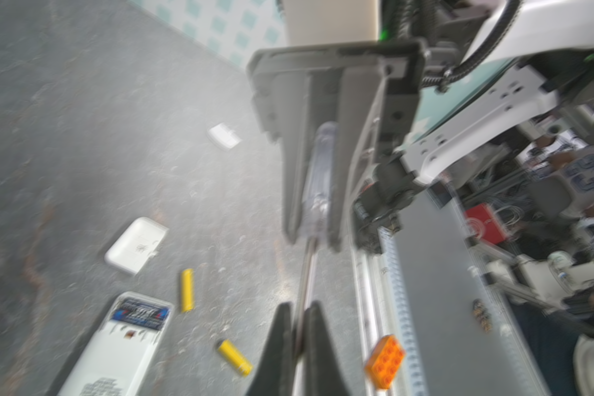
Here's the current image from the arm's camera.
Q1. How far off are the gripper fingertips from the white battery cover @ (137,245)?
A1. Measured from the fingertips, the white battery cover @ (137,245) is 9.8 inches away.

